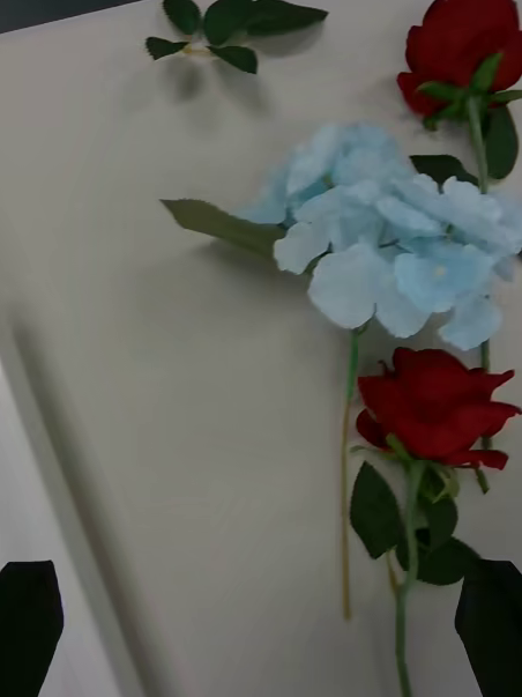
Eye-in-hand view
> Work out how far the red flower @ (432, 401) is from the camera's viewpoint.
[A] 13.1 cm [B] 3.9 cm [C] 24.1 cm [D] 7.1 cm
C
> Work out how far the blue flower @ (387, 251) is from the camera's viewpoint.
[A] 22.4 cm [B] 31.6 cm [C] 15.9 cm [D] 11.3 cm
A
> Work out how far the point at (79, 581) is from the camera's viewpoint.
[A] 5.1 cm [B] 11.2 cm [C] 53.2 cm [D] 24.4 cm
D
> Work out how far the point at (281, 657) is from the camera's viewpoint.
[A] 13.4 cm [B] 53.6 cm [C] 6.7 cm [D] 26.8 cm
D
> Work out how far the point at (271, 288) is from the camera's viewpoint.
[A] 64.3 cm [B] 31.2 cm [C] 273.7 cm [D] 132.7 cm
B
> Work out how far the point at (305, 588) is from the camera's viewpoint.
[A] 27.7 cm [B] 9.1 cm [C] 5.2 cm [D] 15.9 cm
A
